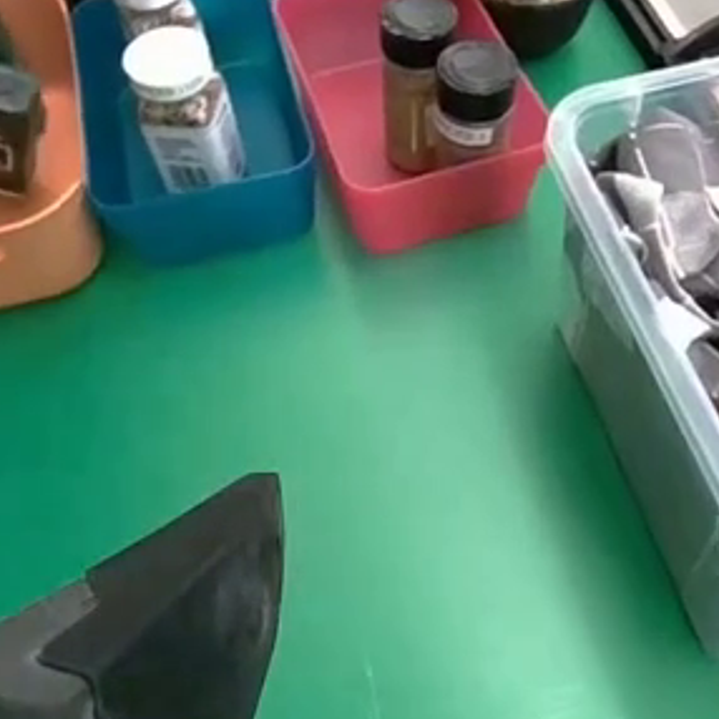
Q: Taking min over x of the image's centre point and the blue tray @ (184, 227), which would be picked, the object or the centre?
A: The object.
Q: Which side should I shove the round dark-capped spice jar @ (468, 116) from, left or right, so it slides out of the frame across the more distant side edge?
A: Right.
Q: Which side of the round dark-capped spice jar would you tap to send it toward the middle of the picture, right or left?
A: Right.
